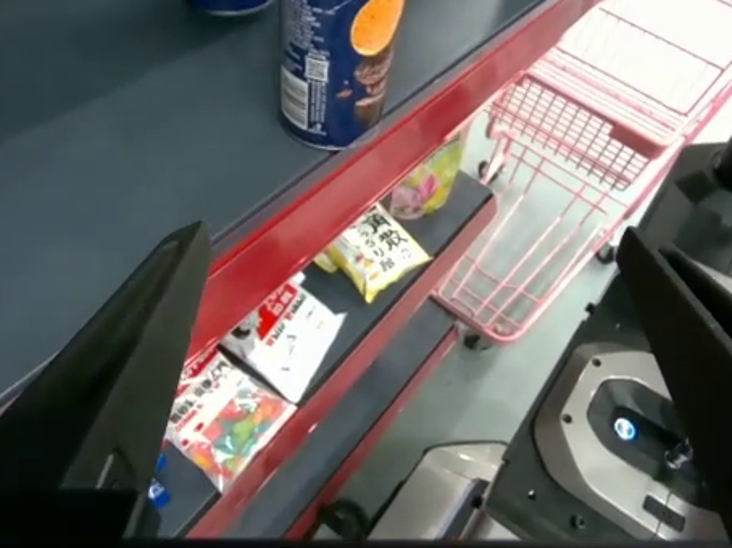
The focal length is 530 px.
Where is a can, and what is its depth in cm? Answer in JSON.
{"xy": [341, 0], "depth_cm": 26.2}
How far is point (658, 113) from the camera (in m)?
1.052
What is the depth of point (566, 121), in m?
0.835
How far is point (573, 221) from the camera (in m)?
1.576
